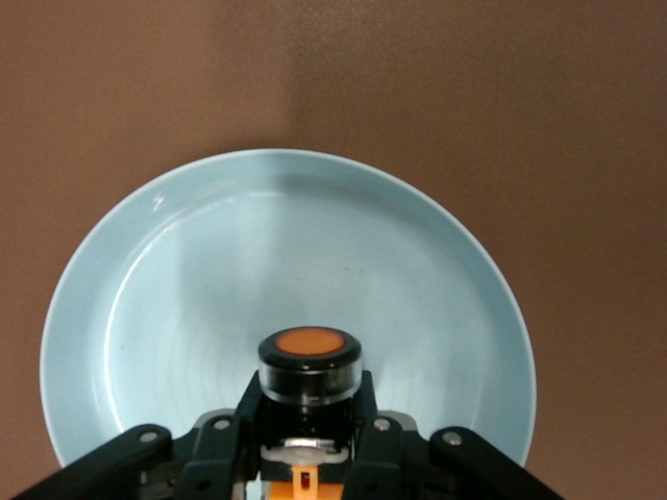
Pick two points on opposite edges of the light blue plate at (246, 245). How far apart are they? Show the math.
Physical size ≈ 17.1 cm
Edges: (50, 307), (517, 306)
Size in pixels = √((517 − 50)² + (307 − 306)²) = 467 px
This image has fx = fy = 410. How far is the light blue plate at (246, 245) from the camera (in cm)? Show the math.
Depth = focal length × physical size ÷ size in pixels = 410 × 17.1 ÷ 467 = 15.0 cm
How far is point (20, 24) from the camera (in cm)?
15.4
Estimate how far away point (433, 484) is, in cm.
10.5
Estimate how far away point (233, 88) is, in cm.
15.3
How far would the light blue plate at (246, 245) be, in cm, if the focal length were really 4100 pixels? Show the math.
Depth = focal length × physical size ÷ size in pixels = 4100 × 17.1 ÷ 467 = 150.1 cm
